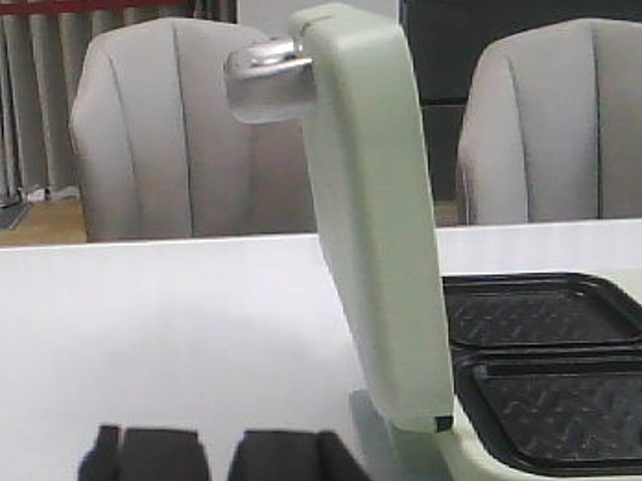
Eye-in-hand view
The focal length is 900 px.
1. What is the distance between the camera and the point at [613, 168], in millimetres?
1438 mm.
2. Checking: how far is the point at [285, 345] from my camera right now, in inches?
26 in.
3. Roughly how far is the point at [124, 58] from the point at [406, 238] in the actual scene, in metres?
1.44 m.
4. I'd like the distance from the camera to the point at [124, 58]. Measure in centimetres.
168 cm.
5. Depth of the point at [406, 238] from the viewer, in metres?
0.35 m.
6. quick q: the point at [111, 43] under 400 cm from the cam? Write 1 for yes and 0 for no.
1
